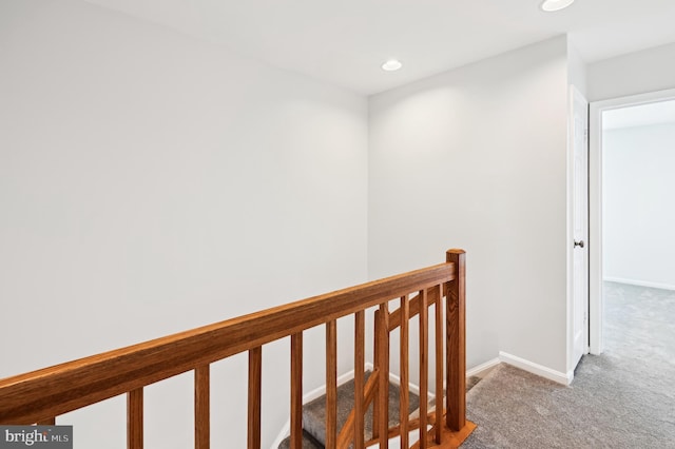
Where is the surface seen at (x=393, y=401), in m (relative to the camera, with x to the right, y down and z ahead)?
(0.53, 1.65, 3.13)

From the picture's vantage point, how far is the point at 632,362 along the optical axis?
2482mm

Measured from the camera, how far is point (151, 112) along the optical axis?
2.03 meters

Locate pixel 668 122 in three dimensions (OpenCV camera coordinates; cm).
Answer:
(457, -141, 463)

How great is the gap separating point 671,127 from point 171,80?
6230 millimetres

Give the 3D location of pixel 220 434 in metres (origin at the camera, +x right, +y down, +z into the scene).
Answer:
(-0.83, 1.50, 2.38)

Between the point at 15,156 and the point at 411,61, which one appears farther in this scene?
the point at 411,61

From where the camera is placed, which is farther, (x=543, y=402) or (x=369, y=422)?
(x=369, y=422)

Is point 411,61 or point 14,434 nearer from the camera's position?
point 14,434

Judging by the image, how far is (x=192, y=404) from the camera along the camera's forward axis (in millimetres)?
2273

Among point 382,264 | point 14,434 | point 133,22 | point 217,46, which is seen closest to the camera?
point 14,434

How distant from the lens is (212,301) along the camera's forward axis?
2.34 meters

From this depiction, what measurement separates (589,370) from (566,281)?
0.72 metres

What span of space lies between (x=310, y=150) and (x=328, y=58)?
0.74 m

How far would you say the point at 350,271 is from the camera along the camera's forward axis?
10.9 feet

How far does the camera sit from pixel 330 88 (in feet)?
10.0

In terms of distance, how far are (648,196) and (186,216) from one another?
6.12 m

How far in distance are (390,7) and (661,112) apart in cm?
428

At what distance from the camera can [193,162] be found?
87.4 inches

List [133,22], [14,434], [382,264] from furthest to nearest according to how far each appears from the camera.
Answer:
[382,264], [133,22], [14,434]

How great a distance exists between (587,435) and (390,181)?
7.37 ft

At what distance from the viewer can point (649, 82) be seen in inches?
89.8

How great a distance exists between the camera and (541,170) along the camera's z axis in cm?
224
